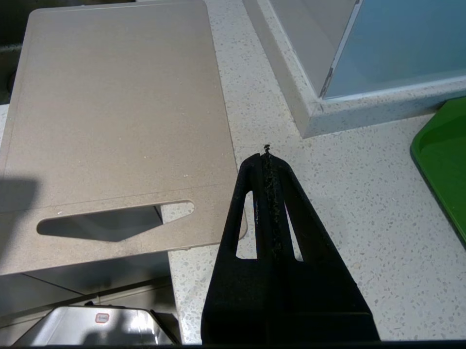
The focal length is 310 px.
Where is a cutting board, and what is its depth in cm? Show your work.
Pixel: (118, 137)
Opposite edges: (1, 144), (226, 117)
Size in pixels = sqrt((226 - 1)**2 + (144 - 117)**2) = 227 px
Physical size ~ 25.0 cm
Distance from the camera = focal length * physical size / size in pixels = 310 * 25.0 / 227 = 34.1 cm
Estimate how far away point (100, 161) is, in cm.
33.2
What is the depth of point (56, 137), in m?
0.35
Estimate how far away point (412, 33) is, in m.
0.28
